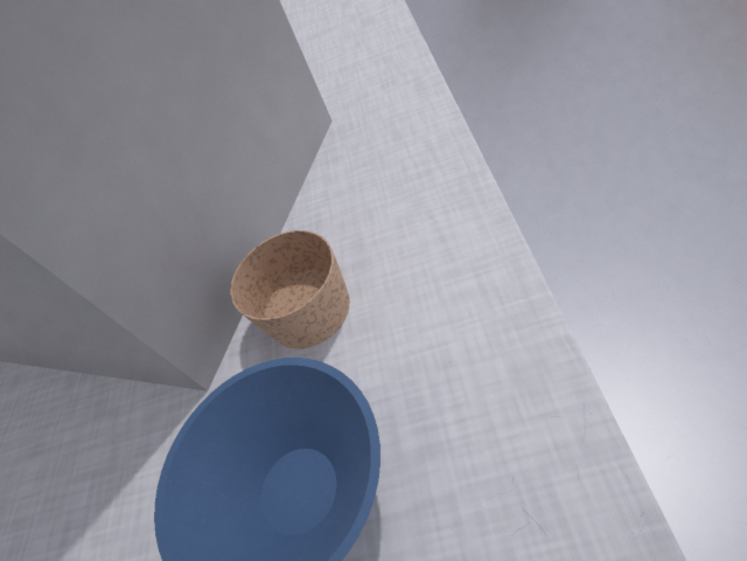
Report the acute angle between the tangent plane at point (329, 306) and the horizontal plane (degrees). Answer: approx. 83 deg
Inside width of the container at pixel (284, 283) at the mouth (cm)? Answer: approx. 7 cm
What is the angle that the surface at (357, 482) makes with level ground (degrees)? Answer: approx. 52 deg
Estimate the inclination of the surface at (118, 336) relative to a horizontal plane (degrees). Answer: approx. 90 deg
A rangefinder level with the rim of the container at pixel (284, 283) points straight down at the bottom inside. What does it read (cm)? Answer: approx. 4 cm
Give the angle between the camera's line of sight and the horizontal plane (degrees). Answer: approx. 49 deg
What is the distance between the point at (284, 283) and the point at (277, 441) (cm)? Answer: approx. 11 cm
